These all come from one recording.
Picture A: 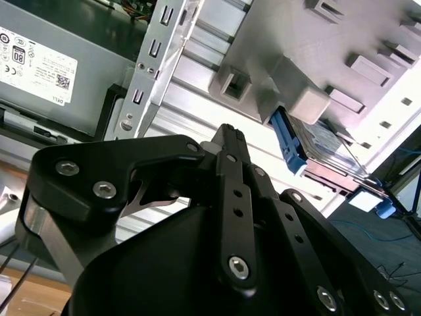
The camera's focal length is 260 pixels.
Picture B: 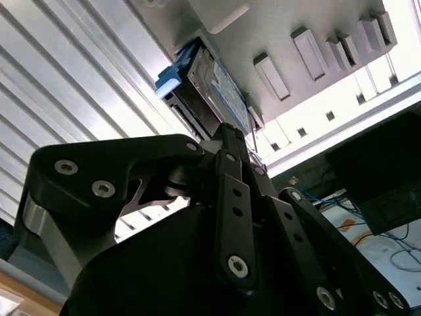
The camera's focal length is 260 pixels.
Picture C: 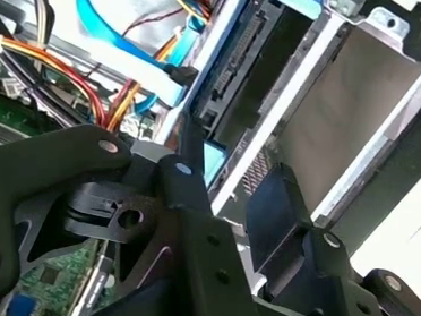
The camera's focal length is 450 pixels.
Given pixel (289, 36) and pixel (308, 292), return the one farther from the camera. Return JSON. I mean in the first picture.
{"result": "pixel (289, 36)"}
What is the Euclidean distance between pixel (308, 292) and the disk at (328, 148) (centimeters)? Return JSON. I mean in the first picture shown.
{"result_cm": 24.3}
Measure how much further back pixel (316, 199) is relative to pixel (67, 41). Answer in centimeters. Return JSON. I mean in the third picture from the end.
{"result_cm": 27.5}
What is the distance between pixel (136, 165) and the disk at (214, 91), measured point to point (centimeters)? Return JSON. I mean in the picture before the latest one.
{"result_cm": 11.5}
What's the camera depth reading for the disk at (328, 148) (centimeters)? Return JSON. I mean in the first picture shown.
{"result_cm": 28.0}
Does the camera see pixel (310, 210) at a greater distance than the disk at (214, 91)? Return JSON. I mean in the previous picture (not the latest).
{"result": false}
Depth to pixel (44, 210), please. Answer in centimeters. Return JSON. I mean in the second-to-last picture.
{"result_cm": 7.4}
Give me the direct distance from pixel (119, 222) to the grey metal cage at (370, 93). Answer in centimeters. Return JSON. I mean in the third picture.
{"result_cm": 17.9}
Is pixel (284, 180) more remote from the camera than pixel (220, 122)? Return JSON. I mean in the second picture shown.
{"result": true}
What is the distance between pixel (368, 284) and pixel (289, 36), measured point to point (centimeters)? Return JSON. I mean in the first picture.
{"result_cm": 30.7}
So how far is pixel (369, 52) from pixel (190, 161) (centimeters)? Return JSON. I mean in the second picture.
{"result_cm": 27.6}
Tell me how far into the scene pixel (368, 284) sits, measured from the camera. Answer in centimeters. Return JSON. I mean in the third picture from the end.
{"result_cm": 8.0}
